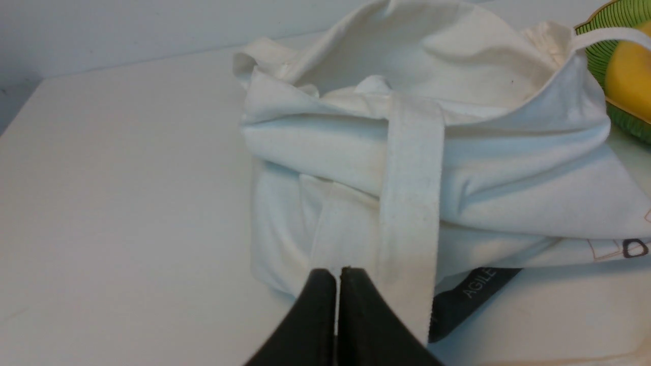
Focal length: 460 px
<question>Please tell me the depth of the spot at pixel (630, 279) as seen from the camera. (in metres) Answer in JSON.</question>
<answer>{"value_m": 0.264}</answer>
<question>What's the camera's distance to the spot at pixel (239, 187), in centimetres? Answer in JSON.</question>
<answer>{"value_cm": 36.7}</answer>
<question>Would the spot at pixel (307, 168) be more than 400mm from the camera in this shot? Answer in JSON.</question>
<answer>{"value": false}</answer>
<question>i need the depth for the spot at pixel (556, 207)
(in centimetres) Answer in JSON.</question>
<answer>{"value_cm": 22.6}</answer>
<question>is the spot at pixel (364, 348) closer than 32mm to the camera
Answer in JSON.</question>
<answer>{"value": false}</answer>
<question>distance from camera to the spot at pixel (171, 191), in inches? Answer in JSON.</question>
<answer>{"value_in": 14.8}</answer>
